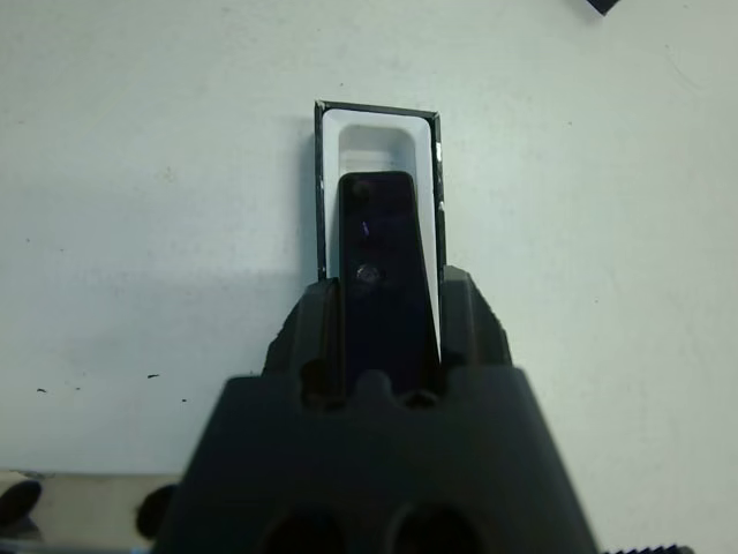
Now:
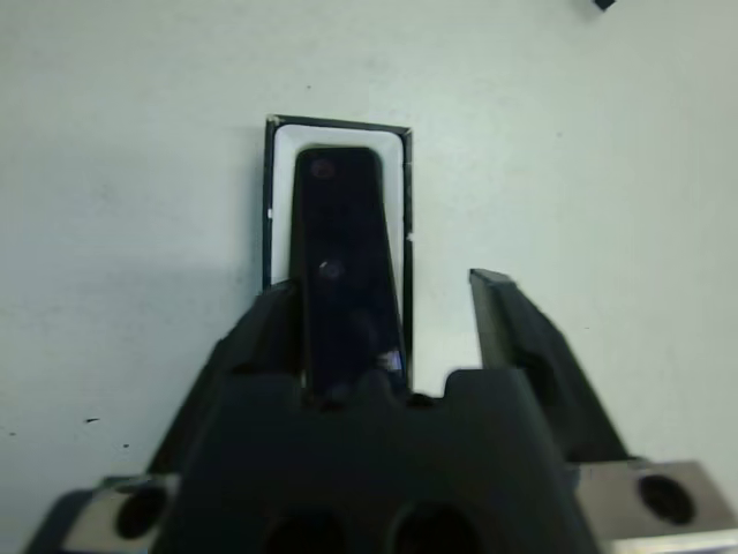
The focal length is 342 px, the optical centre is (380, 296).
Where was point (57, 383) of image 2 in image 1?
[123, 343]
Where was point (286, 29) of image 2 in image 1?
[325, 35]
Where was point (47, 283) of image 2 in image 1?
[118, 252]
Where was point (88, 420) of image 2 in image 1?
[149, 376]
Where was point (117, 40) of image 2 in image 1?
[180, 44]
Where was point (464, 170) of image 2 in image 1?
[484, 155]
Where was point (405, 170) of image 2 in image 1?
[434, 149]
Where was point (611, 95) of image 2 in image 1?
[616, 88]
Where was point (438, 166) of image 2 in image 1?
[461, 152]
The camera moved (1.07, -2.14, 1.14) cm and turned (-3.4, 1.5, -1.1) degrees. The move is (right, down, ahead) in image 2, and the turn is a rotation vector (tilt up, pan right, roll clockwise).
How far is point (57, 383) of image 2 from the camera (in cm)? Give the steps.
Same point in image 1: (123, 343)
Lens distortion: small
Corrected for the turn = (123, 343) rotated by (3.4, -1.5, 1.1) degrees = (110, 318)
Parallax in y = 318 - 383 = -65 px
Pixels from centre = 318 - 296 = 22 px
Depth = (focal length * move down - pixels from centre * move ahead) / parallax = (342 * (-2.14) - 22 * 1.14) / (-65) = (-731.88 - 25.08) / (-65) = -756.96 / (-65) = 11.6 cm
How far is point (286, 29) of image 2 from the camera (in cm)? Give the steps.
Same point in image 1: (325, 35)
Lens distortion: small
Corrected for the turn = (325, 35) rotated by (3.4, -1.5, 1.1) degrees = (318, -1)
Parallax in x = 318 - 286 = 32 px
Pixels from centre = 318 - 380 = -62 px
Depth = (focal length * move right - pixels from centre * move ahead) / parallax = (342 * 1.07 - (-62) * 1.14) / 32 = (365.94 - (-70.68)) / 32 = 436.62 / 32 = 13.6 cm
